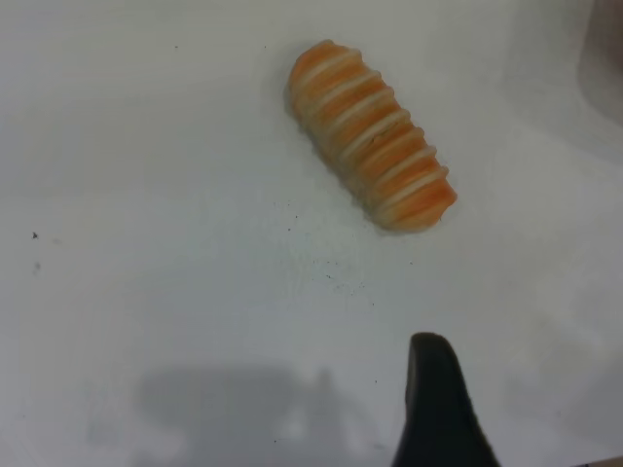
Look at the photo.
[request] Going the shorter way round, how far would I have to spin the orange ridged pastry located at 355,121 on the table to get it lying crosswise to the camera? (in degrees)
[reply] 55°
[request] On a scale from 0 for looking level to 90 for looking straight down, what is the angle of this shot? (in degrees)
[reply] 75°
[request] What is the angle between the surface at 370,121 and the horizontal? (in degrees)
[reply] 11°
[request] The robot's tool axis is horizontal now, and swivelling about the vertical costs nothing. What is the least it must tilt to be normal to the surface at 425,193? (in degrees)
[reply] 73°
